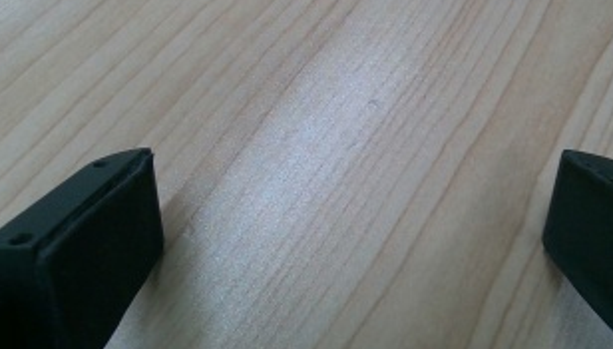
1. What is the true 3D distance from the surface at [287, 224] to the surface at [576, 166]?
approximately 0.06 m
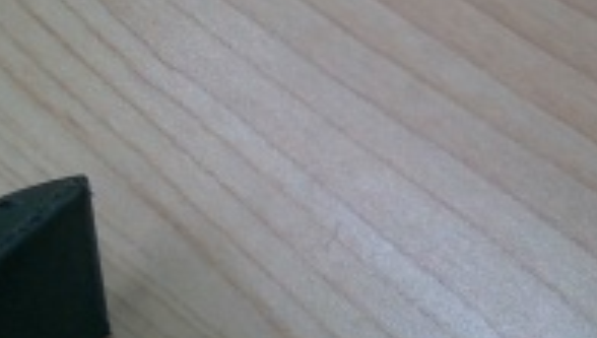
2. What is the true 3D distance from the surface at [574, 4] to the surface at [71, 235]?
approximately 0.09 m
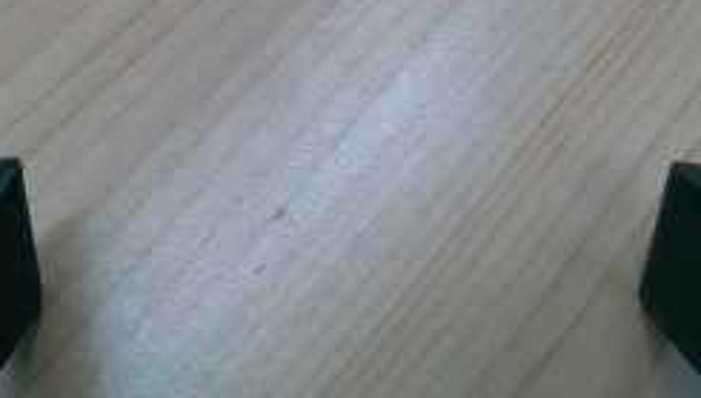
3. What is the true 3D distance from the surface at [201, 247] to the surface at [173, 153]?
approximately 0.02 m
